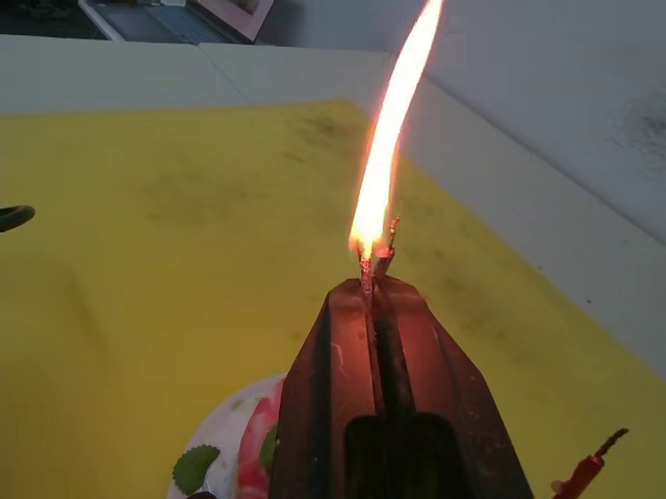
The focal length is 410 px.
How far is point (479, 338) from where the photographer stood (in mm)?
284

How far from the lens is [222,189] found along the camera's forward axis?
326 mm

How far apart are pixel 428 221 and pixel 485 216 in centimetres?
9.7

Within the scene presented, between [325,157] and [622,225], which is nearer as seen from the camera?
[325,157]

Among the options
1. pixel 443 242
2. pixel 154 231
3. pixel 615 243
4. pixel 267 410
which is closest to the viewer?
pixel 267 410

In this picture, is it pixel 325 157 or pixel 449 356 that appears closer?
pixel 449 356

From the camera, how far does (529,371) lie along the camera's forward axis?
0.275 metres

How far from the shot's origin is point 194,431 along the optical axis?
18.9cm

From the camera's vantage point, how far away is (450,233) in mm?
363

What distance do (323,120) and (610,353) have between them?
358 millimetres

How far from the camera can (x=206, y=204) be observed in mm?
309

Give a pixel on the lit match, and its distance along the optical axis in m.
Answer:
(366,271), 0.095 m

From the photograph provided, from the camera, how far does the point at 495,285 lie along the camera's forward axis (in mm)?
329

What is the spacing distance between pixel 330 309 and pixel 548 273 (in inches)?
14.63

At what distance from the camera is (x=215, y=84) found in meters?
0.489

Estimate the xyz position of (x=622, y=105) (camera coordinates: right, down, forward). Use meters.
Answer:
(0.378, -0.192, 0.524)

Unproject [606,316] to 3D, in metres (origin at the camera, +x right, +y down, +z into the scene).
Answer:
(0.244, 0.059, 0.362)

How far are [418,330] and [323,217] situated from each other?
0.262m
